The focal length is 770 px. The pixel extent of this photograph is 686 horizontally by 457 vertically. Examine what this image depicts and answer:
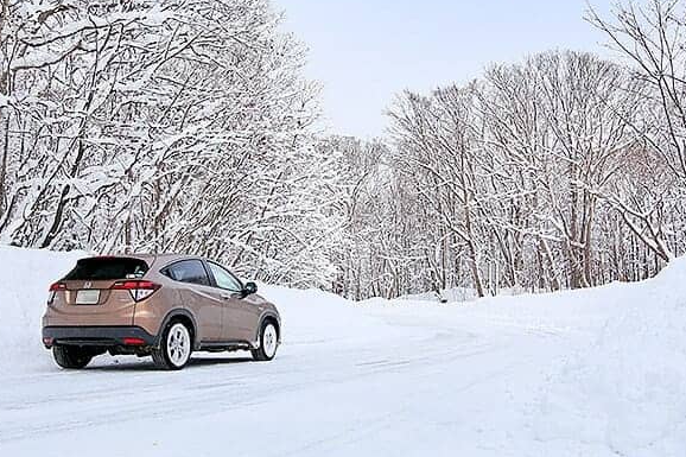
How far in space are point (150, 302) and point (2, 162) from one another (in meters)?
9.91

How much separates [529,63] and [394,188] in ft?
79.2

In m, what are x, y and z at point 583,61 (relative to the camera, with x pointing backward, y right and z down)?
(-40.72, 12.66, -8.84)

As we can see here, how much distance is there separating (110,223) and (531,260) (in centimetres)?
4434

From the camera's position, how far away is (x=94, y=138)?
1701 centimetres

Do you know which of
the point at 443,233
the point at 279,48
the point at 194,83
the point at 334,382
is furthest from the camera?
the point at 443,233

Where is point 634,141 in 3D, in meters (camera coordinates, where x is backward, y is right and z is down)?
(-34.57, 12.92, -3.87)

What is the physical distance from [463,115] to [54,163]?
30.6m

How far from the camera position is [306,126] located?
1240 inches

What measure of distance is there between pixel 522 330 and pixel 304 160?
14942 millimetres

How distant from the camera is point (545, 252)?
143 feet

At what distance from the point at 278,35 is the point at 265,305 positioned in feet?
67.4

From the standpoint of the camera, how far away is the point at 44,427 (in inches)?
240

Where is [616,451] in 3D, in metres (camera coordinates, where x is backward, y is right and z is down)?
(-5.16, 1.77, 1.44)

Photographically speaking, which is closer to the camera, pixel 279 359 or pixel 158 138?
pixel 279 359

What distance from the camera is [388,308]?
37.6 meters

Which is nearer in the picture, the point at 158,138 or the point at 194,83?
the point at 158,138

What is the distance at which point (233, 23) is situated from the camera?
72.8 feet

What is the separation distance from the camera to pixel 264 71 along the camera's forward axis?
29.1 metres

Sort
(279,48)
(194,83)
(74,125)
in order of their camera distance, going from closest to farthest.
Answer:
1. (74,125)
2. (194,83)
3. (279,48)

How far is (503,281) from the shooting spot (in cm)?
5224

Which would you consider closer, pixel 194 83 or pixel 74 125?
pixel 74 125

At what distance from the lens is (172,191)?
23.6 metres
